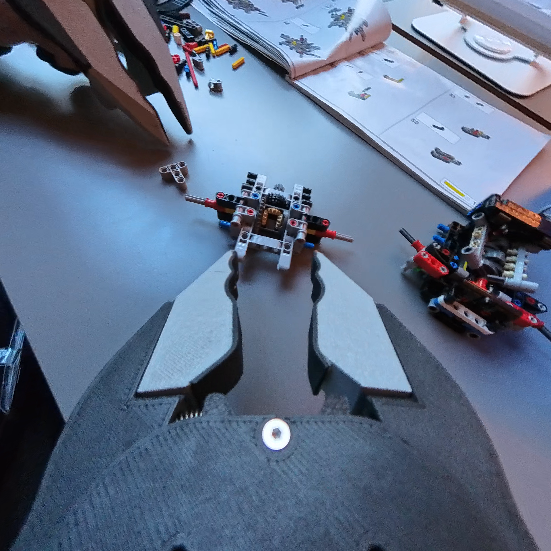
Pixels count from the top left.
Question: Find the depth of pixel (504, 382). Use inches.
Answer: 6.5 inches

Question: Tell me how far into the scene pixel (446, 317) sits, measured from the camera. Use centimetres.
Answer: 17.4 centimetres

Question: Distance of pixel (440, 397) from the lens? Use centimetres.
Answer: 6.1 centimetres

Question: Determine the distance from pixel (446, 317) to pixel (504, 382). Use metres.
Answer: 0.058 metres

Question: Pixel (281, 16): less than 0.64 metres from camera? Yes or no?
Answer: yes

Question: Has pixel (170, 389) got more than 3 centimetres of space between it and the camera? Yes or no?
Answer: yes

